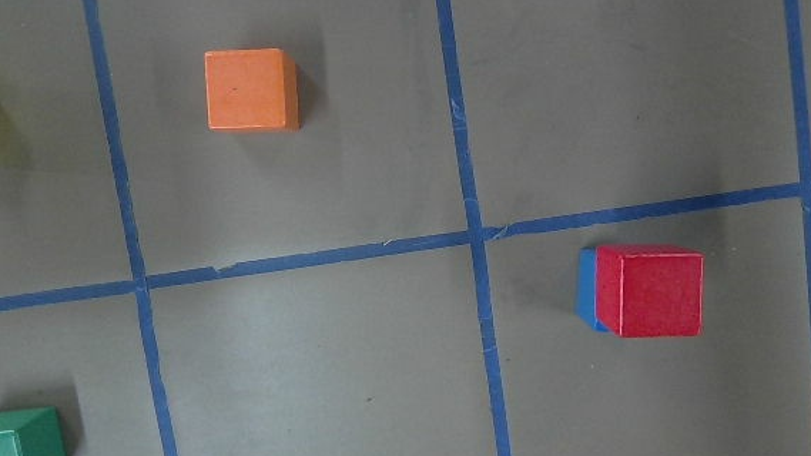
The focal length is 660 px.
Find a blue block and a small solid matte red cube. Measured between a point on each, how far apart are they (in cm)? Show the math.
Blue block: pixel (587, 254), depth ~ 45.8 cm
Small solid matte red cube: pixel (647, 282), depth ~ 38.4 cm
Difference in the image plane ~ 2.2 cm
Depth difference = 45.8 - 38.4 = 7.4 cm
Distance = sqrt(difference in the image plane**2 + depth difference**2) = sqrt(2.2**2 + 7.4**2) = 7.7 cm
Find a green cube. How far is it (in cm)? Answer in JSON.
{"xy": [7, 453], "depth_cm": 44.3}
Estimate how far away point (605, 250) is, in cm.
42.5
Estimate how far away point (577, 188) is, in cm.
46.9
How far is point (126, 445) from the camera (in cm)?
49.4
